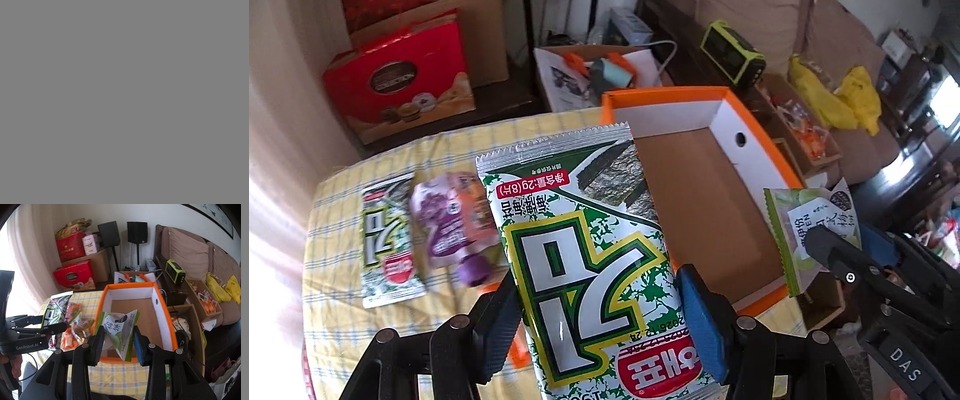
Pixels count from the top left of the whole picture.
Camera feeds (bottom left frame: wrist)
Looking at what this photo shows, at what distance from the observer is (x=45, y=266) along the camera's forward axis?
0.442 m

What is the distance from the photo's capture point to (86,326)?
0.291 meters

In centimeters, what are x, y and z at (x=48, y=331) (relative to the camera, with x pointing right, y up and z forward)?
(-10.5, -4.1, 10.7)

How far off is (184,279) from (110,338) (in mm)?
737

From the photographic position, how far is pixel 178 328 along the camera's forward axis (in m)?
0.391

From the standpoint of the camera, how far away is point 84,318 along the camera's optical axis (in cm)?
32.1

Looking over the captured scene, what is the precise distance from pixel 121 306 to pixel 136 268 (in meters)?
0.620

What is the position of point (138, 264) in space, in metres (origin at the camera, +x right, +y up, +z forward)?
(0.223, 0.430, 0.934)

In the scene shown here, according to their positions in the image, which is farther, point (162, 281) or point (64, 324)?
point (162, 281)

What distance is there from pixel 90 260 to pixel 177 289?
0.622m

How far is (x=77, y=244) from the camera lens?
1.801ft

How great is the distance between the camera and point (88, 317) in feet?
1.092

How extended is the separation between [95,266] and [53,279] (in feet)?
1.154

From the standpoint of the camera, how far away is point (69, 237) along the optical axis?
49.6 centimetres

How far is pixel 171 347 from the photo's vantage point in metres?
0.174

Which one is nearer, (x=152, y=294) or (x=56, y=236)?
(x=152, y=294)

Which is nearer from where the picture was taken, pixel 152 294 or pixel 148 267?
pixel 152 294
